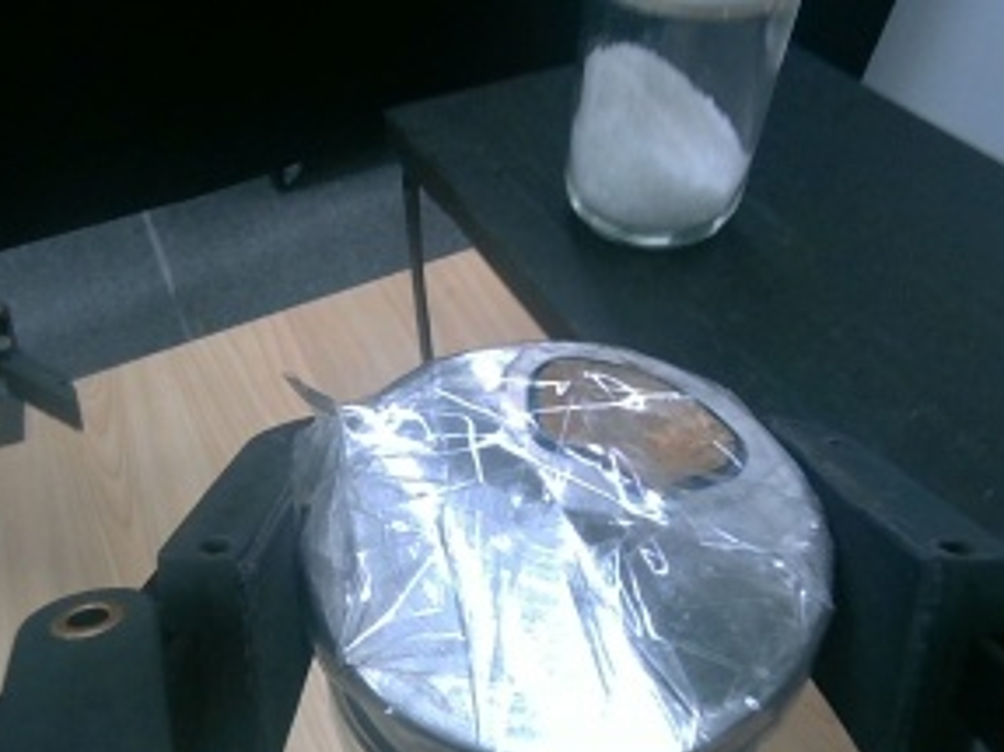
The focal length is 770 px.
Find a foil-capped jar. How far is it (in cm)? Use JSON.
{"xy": [561, 578], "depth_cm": 7.6}
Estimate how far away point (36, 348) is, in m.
1.470
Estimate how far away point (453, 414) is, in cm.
9.2
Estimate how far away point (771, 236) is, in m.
0.301
